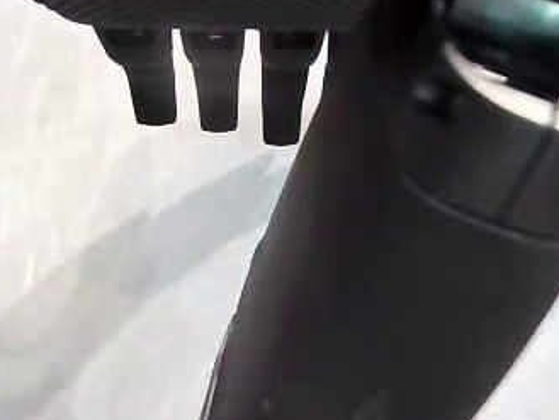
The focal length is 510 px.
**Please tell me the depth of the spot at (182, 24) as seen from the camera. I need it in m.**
approx. 0.073 metres

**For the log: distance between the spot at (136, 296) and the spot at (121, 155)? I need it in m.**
approx. 0.084 metres

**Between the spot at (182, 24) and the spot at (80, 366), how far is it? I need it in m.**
approx. 0.304 metres

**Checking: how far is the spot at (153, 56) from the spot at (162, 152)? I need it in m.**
approx. 0.171 metres

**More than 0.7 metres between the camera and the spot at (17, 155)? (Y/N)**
N

